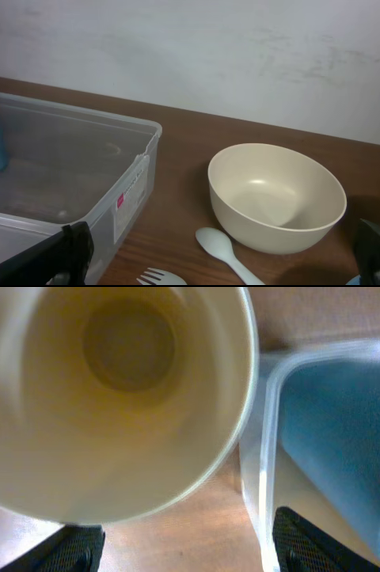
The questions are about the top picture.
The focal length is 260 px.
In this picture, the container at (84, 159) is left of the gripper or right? Left.
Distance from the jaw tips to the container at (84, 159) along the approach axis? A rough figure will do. About 26 cm.
